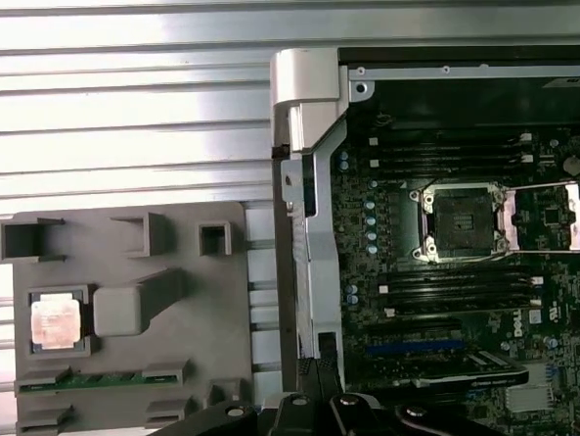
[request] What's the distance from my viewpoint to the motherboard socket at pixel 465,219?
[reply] 37.0 cm
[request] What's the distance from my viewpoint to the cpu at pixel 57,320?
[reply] 34.7 cm
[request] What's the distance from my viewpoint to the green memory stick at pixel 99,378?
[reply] 34.8 cm
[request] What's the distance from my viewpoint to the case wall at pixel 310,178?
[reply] 23.0 cm
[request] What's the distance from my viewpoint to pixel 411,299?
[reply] 36.3 cm
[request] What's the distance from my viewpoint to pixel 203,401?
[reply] 33.6 cm
